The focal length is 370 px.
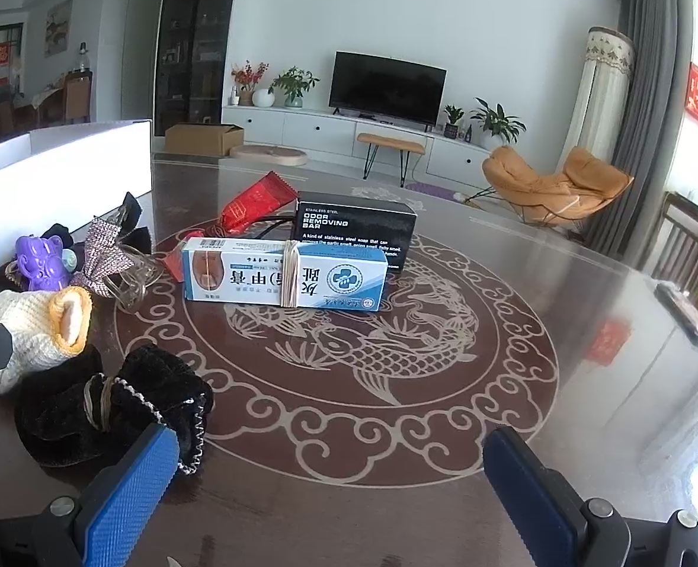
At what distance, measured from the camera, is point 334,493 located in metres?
0.15

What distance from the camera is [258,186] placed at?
0.925 ft

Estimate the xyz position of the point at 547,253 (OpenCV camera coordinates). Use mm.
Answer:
(303, -52, 499)

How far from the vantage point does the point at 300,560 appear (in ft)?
0.40

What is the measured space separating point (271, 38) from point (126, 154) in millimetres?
3116

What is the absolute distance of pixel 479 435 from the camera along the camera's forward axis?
0.20m

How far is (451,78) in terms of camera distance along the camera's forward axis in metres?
2.56

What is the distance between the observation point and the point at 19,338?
0.12 metres

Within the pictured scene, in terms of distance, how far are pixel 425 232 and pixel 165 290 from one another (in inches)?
12.56

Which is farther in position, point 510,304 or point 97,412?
point 510,304

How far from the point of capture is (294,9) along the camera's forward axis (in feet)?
8.24

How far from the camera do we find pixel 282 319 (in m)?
0.26

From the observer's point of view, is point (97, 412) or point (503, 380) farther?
point (503, 380)

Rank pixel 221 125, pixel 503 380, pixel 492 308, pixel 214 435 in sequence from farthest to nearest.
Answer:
1. pixel 221 125
2. pixel 492 308
3. pixel 503 380
4. pixel 214 435

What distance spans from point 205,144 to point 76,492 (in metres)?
3.06

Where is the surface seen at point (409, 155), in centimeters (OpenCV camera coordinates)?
(48.8, -102.6, 277.2)

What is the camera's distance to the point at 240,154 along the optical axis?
8.636 ft

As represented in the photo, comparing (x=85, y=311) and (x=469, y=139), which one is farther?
(x=469, y=139)

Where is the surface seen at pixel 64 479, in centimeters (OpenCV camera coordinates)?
(-14.2, 9.4, 12.0)

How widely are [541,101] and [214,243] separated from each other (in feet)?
10.40

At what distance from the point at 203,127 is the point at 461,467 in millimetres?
3103

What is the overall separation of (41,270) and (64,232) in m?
0.09

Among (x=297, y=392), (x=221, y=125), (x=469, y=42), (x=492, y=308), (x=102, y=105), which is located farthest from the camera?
(x=102, y=105)
